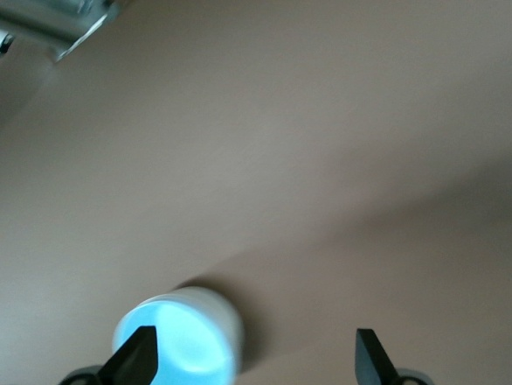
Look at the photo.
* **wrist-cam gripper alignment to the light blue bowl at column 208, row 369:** left 63 mm / down 124 mm
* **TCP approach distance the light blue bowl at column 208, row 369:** 171 mm
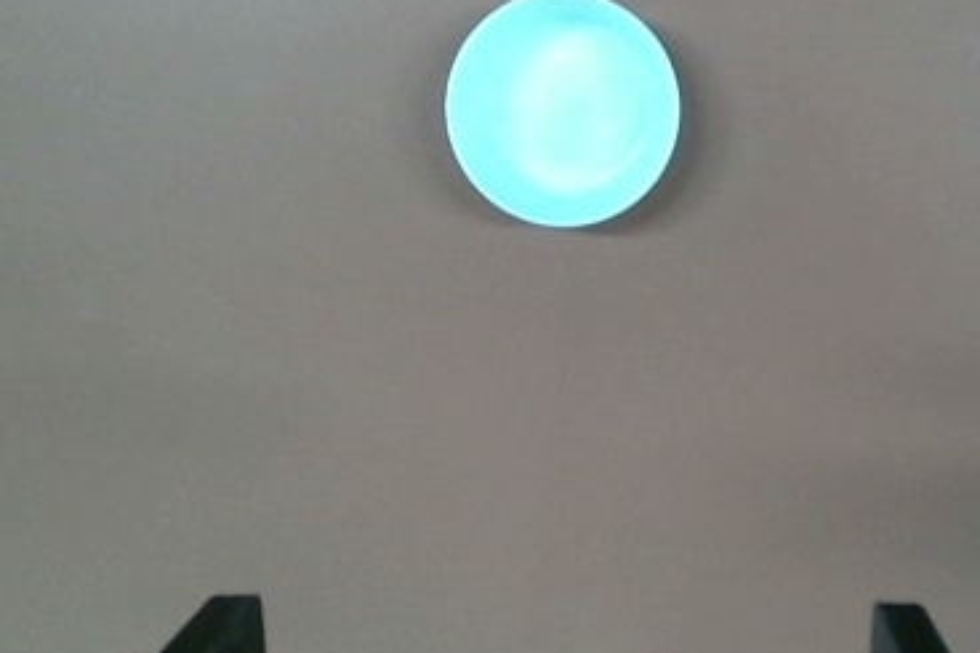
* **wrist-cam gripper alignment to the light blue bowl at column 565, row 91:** left 29 mm / up 98 mm
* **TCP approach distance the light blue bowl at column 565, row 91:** 413 mm
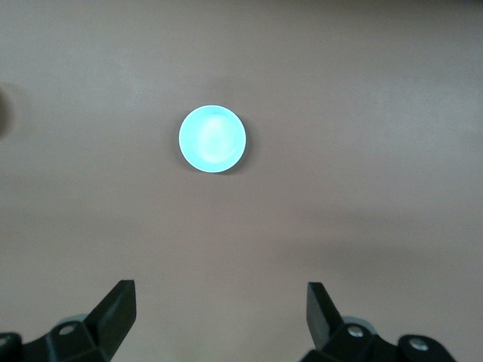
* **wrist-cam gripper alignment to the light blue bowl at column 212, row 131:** left 44 mm / up 110 mm
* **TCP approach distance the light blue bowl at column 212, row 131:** 409 mm
